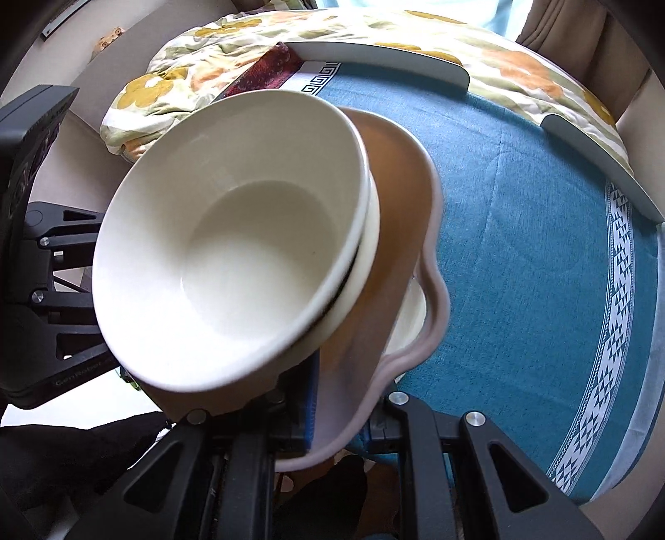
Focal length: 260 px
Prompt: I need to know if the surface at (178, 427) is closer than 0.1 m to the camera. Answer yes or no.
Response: Yes.

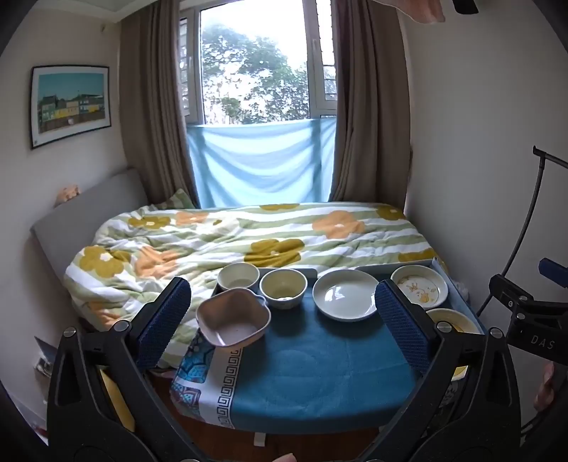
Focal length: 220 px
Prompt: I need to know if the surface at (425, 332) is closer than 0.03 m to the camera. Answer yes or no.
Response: No.

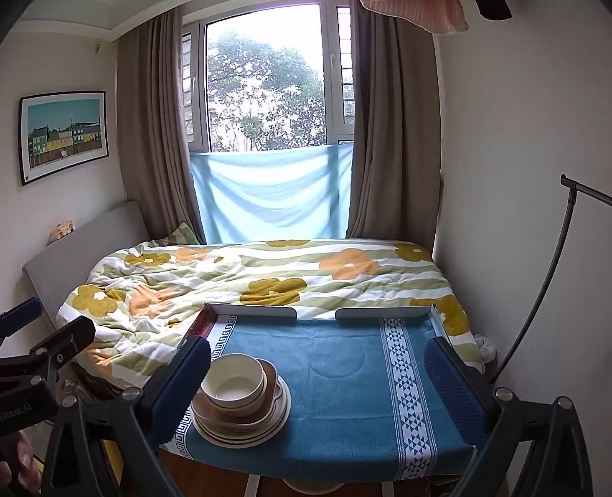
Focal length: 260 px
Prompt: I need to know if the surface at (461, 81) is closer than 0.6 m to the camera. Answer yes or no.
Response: No.

